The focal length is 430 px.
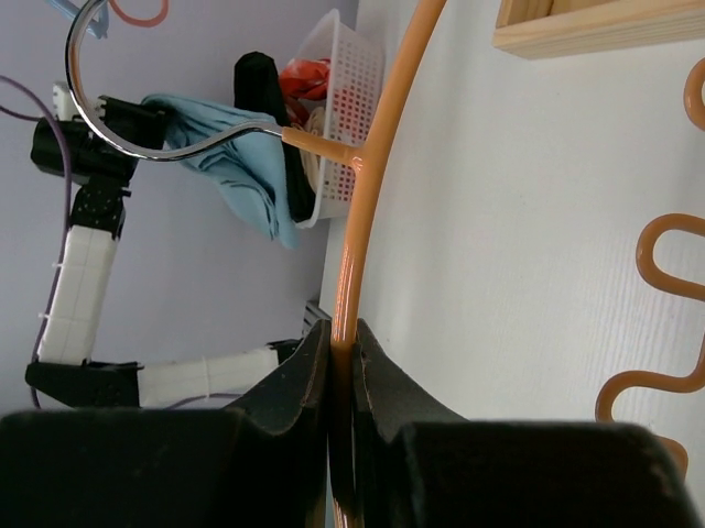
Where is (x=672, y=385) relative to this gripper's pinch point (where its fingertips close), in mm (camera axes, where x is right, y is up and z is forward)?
(220, -60, 140)

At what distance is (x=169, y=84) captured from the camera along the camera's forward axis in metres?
0.82

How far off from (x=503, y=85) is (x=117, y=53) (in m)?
0.69

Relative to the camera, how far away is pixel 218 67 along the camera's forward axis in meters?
0.85

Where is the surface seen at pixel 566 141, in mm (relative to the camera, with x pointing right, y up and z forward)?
(192, 113, 384)

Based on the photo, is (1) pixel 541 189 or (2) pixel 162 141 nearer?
(1) pixel 541 189

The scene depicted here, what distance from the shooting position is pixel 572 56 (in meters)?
0.39

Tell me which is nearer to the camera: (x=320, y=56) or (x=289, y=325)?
(x=320, y=56)

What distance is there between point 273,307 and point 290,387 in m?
0.91

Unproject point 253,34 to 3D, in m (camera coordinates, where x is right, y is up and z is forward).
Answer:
(-0.198, 0.469, 0.860)

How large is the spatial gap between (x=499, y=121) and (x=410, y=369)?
0.33m

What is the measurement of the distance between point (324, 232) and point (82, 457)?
968 millimetres

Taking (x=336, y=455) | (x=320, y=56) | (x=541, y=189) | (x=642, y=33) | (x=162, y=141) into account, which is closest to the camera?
(x=336, y=455)

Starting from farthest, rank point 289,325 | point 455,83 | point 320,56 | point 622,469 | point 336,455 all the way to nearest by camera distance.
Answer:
point 289,325 → point 320,56 → point 455,83 → point 336,455 → point 622,469

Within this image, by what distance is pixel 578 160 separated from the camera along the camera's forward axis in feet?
1.22

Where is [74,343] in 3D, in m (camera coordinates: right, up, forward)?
(-0.354, -0.097, 0.544)

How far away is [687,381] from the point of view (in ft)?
0.92

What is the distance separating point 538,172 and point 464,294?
15.7 centimetres

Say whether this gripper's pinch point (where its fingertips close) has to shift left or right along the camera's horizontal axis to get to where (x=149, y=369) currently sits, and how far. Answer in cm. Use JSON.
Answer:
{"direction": "left", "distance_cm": 27.2}

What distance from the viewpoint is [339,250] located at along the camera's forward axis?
2.778 ft

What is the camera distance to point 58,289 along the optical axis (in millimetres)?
535

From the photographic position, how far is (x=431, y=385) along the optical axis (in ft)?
1.78

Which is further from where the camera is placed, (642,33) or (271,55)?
(271,55)

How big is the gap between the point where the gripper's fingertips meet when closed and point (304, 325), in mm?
876

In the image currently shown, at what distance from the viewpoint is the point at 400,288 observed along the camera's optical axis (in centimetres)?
62.7

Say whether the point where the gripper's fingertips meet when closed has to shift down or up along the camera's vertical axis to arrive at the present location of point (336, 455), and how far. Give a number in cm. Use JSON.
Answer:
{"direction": "down", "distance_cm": 2.8}

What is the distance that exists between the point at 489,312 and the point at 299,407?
0.41 meters
